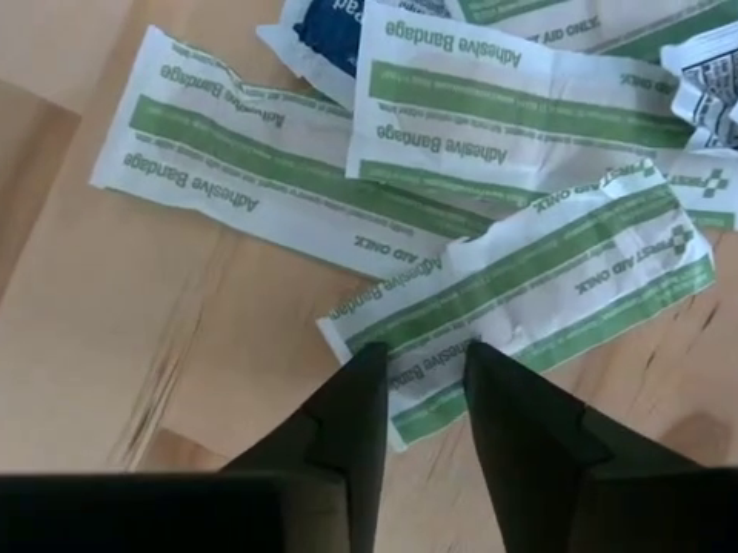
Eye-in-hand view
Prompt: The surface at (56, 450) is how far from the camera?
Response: 12.0 cm

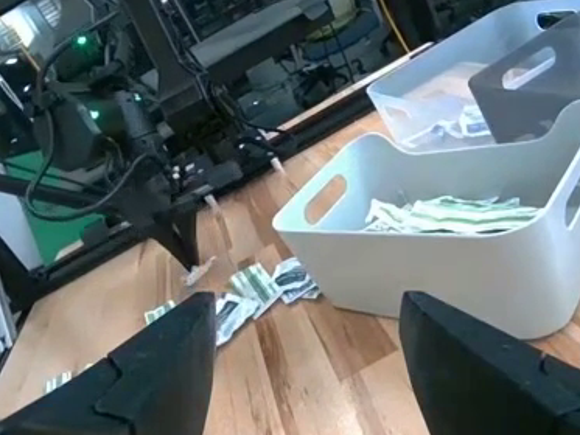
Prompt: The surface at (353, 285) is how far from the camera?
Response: 35.0 cm

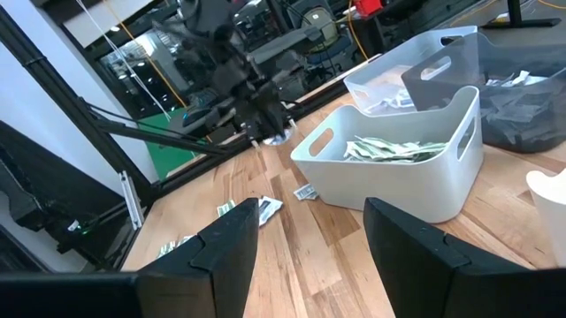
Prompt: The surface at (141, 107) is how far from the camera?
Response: 344.8 cm

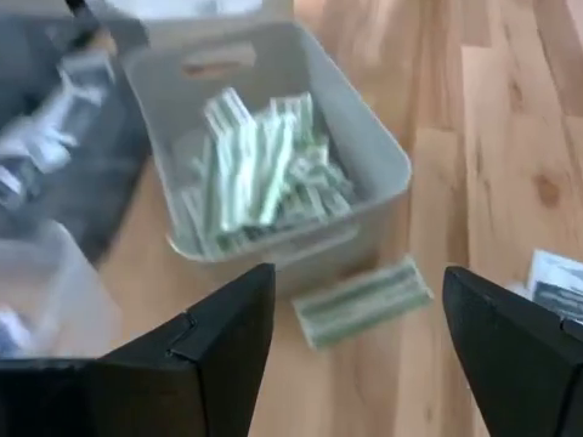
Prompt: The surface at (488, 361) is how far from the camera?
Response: 8.0 cm

